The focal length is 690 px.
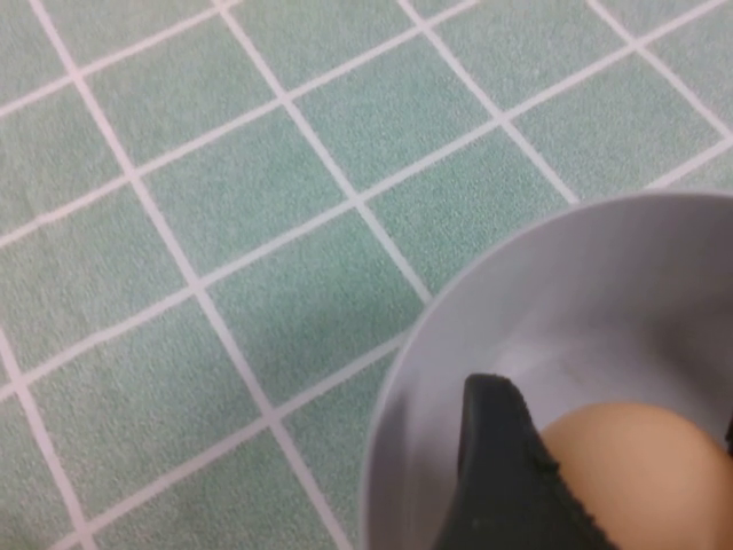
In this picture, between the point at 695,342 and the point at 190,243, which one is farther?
the point at 190,243

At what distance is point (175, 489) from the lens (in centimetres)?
16.7

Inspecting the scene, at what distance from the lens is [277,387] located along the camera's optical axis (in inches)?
6.83

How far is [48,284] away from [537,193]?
136mm

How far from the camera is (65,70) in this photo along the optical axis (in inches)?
8.80

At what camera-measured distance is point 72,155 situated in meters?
0.210

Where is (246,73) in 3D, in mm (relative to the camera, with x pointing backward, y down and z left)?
(-218, -65, 38)

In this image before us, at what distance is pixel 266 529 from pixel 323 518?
14mm

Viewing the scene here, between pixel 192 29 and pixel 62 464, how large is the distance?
0.139 m

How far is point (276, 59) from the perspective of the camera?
0.220 meters

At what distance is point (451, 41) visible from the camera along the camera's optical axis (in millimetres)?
221

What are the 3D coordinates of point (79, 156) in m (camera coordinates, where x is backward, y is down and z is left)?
(-0.209, -0.037, 0.086)

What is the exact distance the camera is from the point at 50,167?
20.8 centimetres

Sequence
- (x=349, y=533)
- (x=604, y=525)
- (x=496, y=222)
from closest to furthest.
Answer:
(x=604, y=525)
(x=349, y=533)
(x=496, y=222)

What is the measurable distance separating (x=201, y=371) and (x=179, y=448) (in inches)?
0.77

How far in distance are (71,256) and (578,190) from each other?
0.141 m

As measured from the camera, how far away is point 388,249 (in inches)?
7.40

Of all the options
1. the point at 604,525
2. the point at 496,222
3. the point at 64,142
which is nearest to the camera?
the point at 604,525

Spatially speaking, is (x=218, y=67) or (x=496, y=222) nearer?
(x=496, y=222)

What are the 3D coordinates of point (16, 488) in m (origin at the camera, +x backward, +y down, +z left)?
(-0.170, 0.050, 0.085)

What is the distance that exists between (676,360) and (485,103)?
9.4 cm

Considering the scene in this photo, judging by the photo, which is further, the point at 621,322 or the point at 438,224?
the point at 438,224

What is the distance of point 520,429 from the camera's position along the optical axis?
93 millimetres
